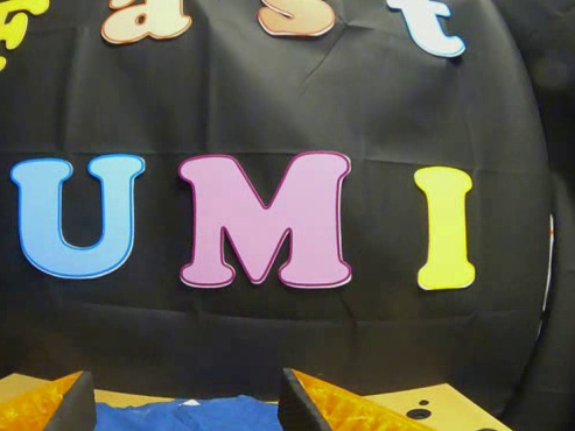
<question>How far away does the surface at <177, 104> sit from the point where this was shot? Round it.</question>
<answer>Roughly 77 cm from the viewpoint.</answer>
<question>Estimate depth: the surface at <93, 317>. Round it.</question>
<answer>The camera is 73 cm from the surface at <93, 317>.</answer>
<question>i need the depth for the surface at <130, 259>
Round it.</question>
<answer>Around 74 cm.</answer>
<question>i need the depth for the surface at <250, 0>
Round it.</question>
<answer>The depth is 83 cm.</answer>
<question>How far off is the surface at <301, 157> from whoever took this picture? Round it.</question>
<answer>I'd say 78 cm.</answer>
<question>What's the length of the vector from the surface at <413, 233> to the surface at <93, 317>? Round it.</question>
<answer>It comes to 74 cm.</answer>
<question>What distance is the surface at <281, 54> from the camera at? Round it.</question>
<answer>Somewhere near 82 cm.</answer>
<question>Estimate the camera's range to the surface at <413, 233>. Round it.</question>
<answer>Its depth is about 80 cm.</answer>
